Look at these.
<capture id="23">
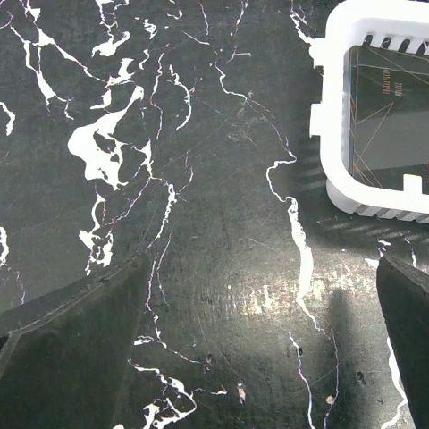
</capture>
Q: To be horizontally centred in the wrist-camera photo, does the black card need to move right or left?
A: Left.
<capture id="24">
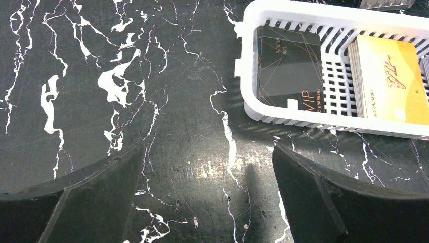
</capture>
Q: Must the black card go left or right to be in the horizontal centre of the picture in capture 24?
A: Left.
